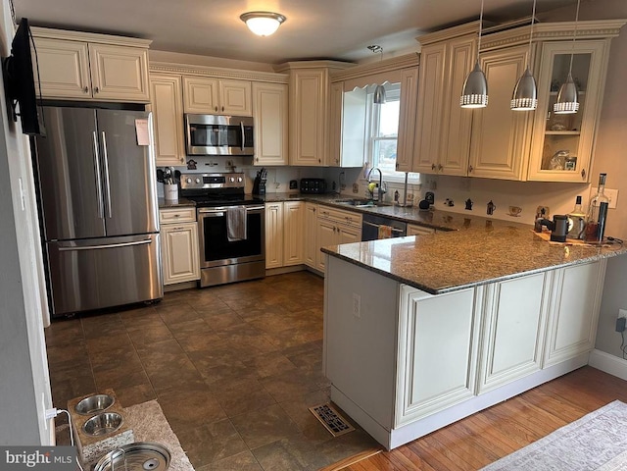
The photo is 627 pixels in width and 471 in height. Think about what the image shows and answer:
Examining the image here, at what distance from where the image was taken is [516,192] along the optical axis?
349 centimetres

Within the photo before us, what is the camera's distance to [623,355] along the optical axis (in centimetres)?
288

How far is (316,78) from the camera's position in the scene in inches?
195

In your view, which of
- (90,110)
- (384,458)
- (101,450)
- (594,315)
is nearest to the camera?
(101,450)

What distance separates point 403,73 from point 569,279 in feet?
7.82

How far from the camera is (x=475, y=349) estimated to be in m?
2.31

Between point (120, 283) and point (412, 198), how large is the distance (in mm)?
3000

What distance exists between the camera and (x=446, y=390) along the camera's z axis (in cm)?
226

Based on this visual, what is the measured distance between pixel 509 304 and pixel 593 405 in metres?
0.88

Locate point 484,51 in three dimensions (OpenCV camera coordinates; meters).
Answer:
(1.31, -1.41, 3.25)

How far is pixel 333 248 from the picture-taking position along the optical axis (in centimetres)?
247

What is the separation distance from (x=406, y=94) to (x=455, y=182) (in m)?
0.94

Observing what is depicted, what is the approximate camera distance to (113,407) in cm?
197

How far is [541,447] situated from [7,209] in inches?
99.8

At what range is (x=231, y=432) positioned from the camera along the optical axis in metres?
2.28

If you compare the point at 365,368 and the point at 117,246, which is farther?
the point at 117,246

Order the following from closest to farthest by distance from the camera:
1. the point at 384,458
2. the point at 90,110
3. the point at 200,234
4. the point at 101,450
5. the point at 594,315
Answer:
the point at 101,450 < the point at 384,458 < the point at 594,315 < the point at 90,110 < the point at 200,234

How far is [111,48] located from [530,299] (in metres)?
3.93

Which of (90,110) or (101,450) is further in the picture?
(90,110)

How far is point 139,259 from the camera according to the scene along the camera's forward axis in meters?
4.00

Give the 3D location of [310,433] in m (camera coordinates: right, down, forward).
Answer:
(-0.02, 1.06, 2.28)

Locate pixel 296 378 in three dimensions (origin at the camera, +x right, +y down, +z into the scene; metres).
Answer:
(-0.11, 0.95, 2.82)

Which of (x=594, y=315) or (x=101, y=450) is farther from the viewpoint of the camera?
(x=594, y=315)
